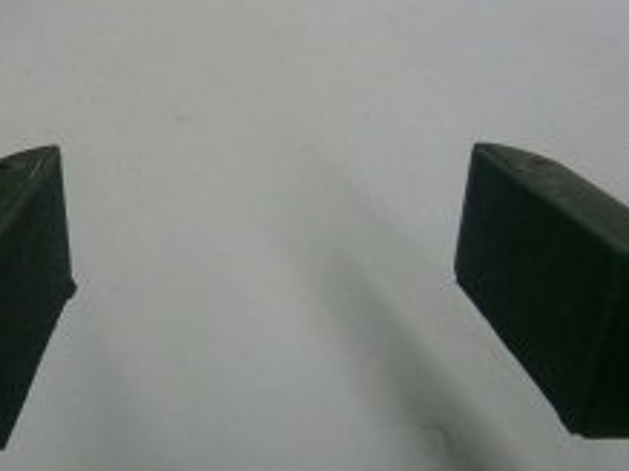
How far back from the lens is the point at (481, 320) (mm)? A rough figure will do. Answer in JSON. -> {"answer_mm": 153}
Depth estimate for the point at (460, 400), please. In mm, please. A rough figure will do. Answer in JSON. -> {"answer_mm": 146}
Please tell me the depth of the point at (403, 10) as seen from the camera. In mm, please. A rough figure will do. Answer in JSON. -> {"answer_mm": 205}
What's the camera's distance to the point at (153, 234) (mm)? A rough figure will do. Answer in JSON. -> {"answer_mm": 183}
